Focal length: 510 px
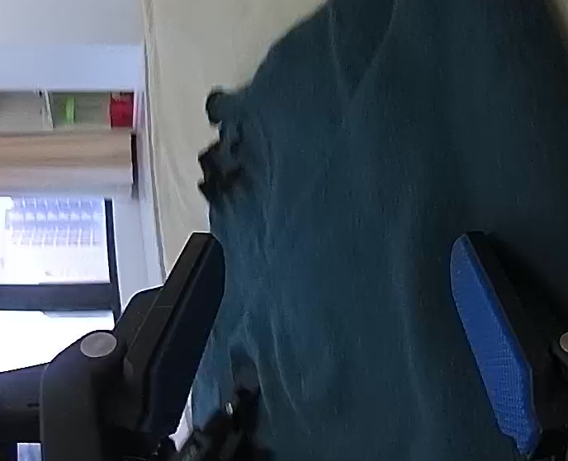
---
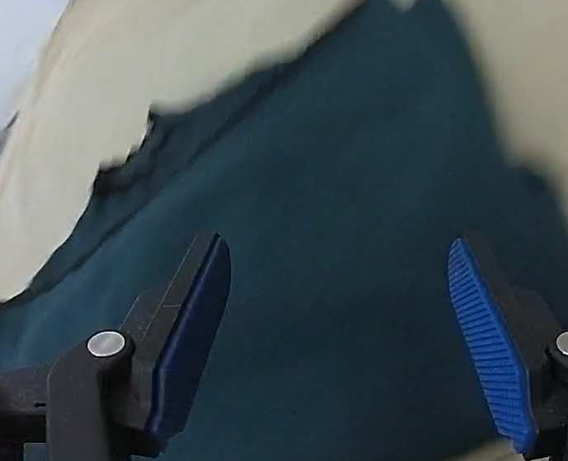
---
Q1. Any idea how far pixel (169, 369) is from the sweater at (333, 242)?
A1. 0.10 metres

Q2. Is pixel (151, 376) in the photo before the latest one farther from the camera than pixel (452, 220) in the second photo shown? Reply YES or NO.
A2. NO

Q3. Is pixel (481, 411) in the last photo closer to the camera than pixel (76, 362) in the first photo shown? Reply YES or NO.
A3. NO

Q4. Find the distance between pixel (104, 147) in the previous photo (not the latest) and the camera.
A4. 2.18 metres

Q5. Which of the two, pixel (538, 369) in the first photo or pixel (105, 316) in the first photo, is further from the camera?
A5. pixel (105, 316) in the first photo

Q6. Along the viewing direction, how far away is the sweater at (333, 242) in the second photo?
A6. 0.17 metres

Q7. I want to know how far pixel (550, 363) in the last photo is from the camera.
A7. 0.07 metres

